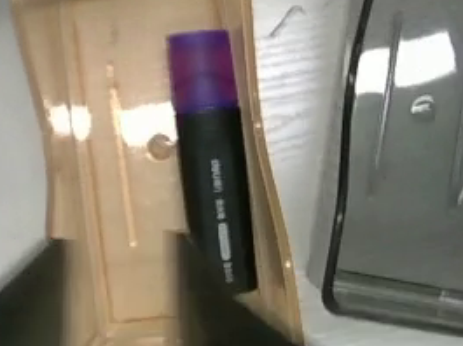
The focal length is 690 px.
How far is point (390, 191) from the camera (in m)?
0.278
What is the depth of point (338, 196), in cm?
22.0
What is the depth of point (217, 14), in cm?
29.0
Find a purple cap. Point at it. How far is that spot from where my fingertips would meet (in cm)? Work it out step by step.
Where the fingertips would meet: pixel (120, 250), depth ~ 14.9 cm
Purple cap: pixel (201, 67), depth ~ 27.0 cm
Forward = object depth - fingertip depth = 27.0 - 14.9 = 12.1 cm
Right of the fingertips ~ 2.7 cm
Down from the fingertips ~ -5.6 cm
Straight-line distance = sqrt(forward**2 + right**2 + down**2) = sqrt(12.1**2 + 2.7**2 + (-5.6)**2) = 13.6 cm
